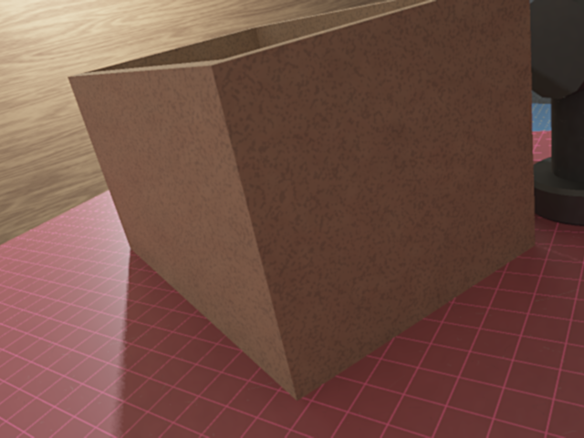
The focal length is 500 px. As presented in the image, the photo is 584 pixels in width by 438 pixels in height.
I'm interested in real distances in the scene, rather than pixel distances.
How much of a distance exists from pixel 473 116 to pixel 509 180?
7.4cm

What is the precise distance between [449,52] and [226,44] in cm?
36.8

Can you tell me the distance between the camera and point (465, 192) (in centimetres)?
38.5

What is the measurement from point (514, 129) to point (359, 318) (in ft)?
0.634

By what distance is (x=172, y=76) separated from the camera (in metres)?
0.298

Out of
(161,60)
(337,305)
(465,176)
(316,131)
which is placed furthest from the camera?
(161,60)

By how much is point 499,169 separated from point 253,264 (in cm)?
21.8

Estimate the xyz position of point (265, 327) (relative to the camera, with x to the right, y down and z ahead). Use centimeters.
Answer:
(-1.7, 7.1, 33.1)

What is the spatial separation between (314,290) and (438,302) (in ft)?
0.410

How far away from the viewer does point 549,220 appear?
49.0 centimetres

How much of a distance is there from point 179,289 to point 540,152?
47.5 cm

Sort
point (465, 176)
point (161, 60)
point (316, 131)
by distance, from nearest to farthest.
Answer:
1. point (316, 131)
2. point (465, 176)
3. point (161, 60)

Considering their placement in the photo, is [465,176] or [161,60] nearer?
[465,176]

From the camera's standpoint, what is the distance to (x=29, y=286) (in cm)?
59.3

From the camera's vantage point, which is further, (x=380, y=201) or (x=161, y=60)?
(x=161, y=60)

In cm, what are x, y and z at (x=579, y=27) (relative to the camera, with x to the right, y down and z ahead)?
(22.1, -14.7, 40.2)

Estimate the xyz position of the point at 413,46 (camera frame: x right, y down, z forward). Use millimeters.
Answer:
(77, -109, 324)

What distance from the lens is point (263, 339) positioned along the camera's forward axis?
34.5 centimetres

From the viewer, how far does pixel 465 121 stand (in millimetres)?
367

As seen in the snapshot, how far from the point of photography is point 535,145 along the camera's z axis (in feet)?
2.222

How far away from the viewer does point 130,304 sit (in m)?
0.501

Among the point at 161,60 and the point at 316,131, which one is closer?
the point at 316,131

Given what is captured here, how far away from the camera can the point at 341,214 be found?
1.053ft
